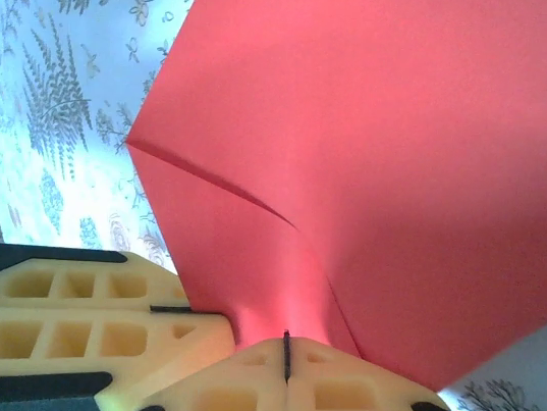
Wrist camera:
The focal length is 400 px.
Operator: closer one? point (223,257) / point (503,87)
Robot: Point (503,87)
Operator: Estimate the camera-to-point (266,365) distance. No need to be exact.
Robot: 3 inches
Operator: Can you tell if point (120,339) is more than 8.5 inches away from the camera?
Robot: No
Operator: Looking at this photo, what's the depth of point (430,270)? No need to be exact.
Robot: 3 inches
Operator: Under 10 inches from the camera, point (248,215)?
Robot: Yes
